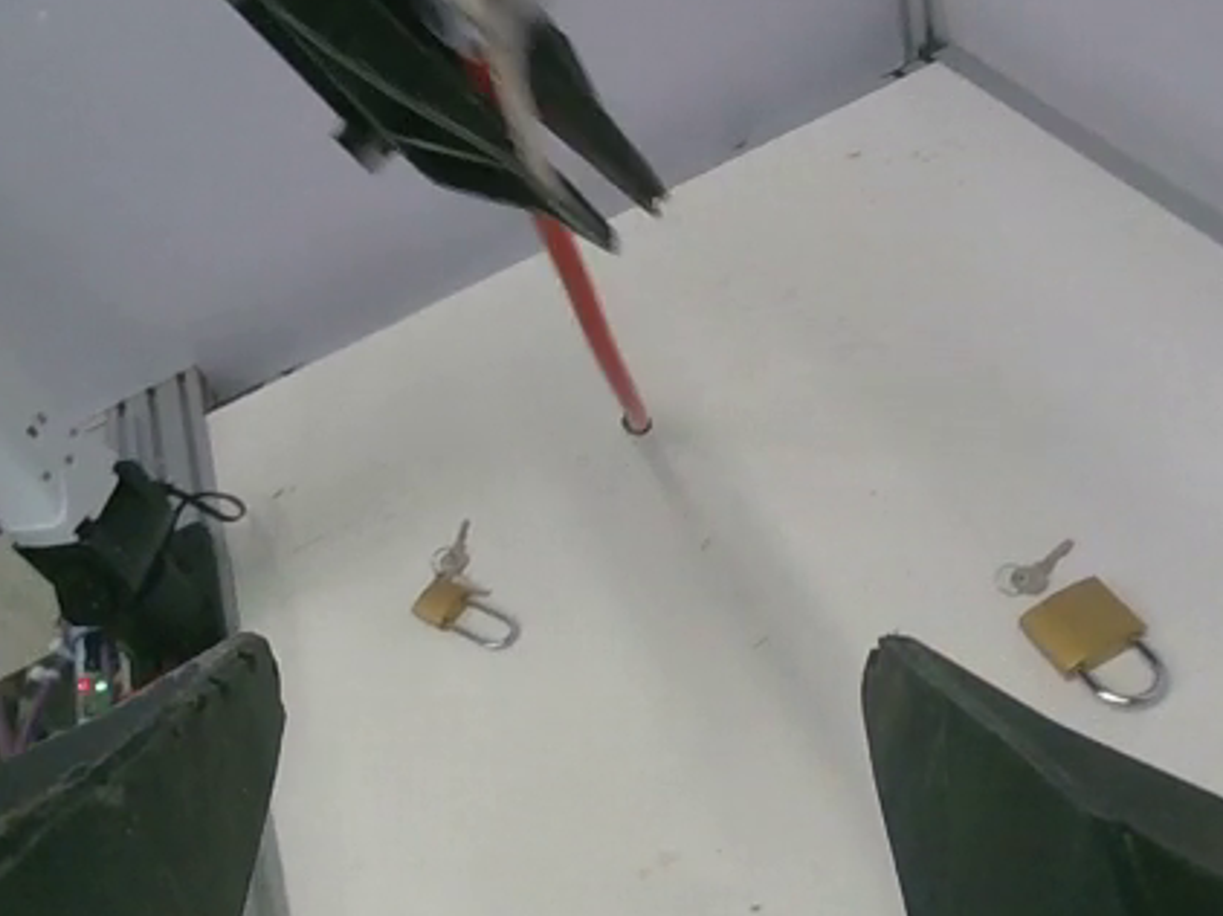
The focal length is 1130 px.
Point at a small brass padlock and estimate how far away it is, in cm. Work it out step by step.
Location: (1082, 627)
Edge pixels: (1053, 598), (1156, 701)
Size in pixels = sqrt((1156 - 1053)**2 + (701 - 598)**2) = 146 px
Actual size ~ 6.9 cm
Depth = focal length * actual size / size in pixels = 1130 * 6.9 / 146 = 53.4 cm
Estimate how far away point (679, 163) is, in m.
1.044
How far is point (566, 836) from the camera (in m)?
0.603
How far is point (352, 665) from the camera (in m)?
0.725
